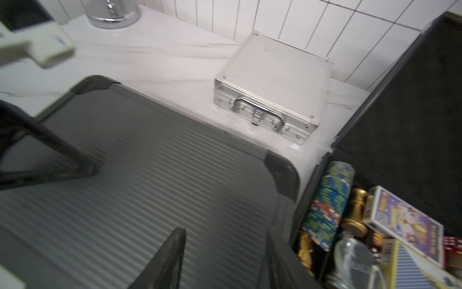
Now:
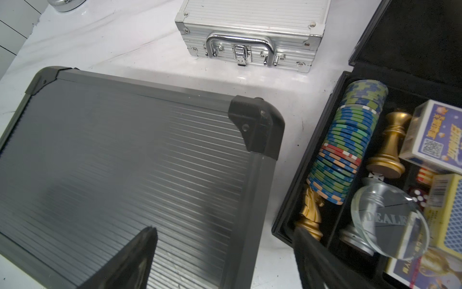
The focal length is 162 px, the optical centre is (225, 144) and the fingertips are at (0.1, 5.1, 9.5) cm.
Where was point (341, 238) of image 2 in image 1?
[327, 281]
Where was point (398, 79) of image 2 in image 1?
[360, 167]
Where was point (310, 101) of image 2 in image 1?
[301, 165]
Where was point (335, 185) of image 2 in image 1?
[324, 234]
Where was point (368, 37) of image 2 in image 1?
[344, 135]
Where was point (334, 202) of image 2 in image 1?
[323, 248]
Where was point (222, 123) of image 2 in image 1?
[257, 167]
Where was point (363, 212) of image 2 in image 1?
[343, 260]
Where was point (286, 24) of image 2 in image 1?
[295, 110]
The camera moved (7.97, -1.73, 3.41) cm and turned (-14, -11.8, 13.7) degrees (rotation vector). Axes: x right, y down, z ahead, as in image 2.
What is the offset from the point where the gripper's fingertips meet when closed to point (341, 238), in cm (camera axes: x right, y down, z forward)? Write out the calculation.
Same point in image 1: (327, 281)
Lens distortion: small
Without the rotation = (327, 281) rotated by (14, 11.8, -13.7) degrees = (387, 210)
Parallax in x = 387 − 341 = 46 px
Pixels from centre = 387 − 225 = 162 px
Depth = (focal length × move right − pixels from centre × move ahead) / parallax = (162 × 7.97 − 162 × 3.41) / 46 = (1291.14 − 552.42) / 46 = 738.72 / 46 = 16.1 cm
Right of the camera ≈ 11.6 cm
Down from the camera ≈ 8.8 cm
Offset = (right, down, depth) − fingertips = (11.6, 8.8, 16.1) − (0.1, 5.1, 9.5) = (11.5, 3.7, 6.6) cm
Between the fingers? no
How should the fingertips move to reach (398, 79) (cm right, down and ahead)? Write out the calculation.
Same point in image 1: (360, 167)
Lens distortion: small
Without the rotation = (360, 167) rotated by (14, 11.8, -13.7) degrees = (431, 82)
Parallax in x = 431 − 398 = 33 px
Pixels from centre = 431 − 225 = 206 px
Depth = (focal length × move right − pixels from centre × move ahead) / parallax = (162 × 7.97 − 206 × 3.41) / 33 = (1291.14 − 702.46) / 33 = 588.68 / 33 = 17.8 cm
Right of the camera ≈ 19.1 cm
Down from the camera ≈ -6.7 cm
Offset = (right, down, depth) − fingertips = (19.1, -6.7, 17.8) − (0.1, 5.1, 9.5) = (19.0, -11.8, 8.3) cm
Between the fingers? no
